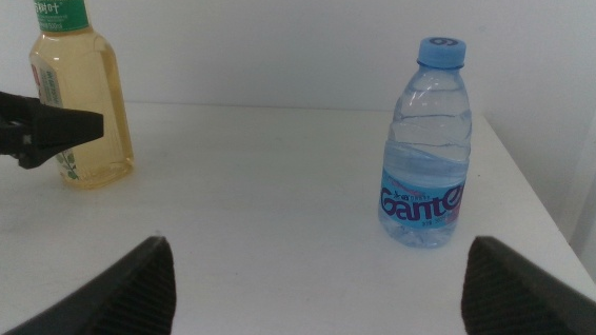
> Tell me whether the jaws would still fall short of the bottle at x=426, y=150 once pushed 20 inches along their axis.
No.
> Compute the lateral displacement of the bottle at x=426, y=150 from the center of the fingertips. Answer in inches. Just the number. Positive means right.
3.6
